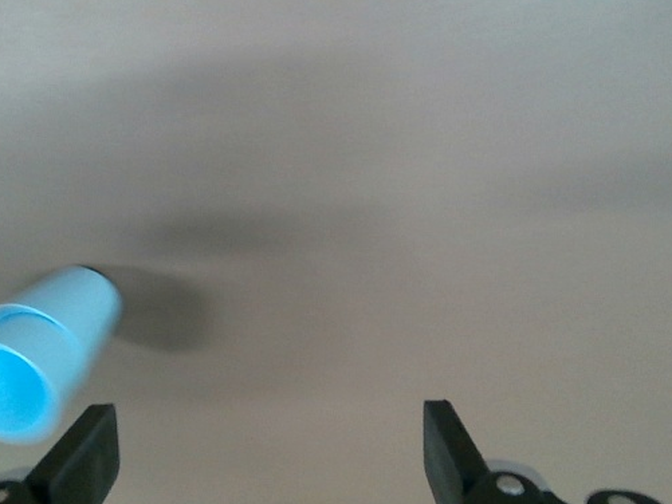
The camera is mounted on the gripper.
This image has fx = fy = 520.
Input: Along the gripper's forward direction, how far do the fingertips have left to the sky-blue cup?
Output: 174 millimeters.
Input: How far left/right must the TCP travel to sit in line with the sky-blue cup?
Output: 185 millimeters left.
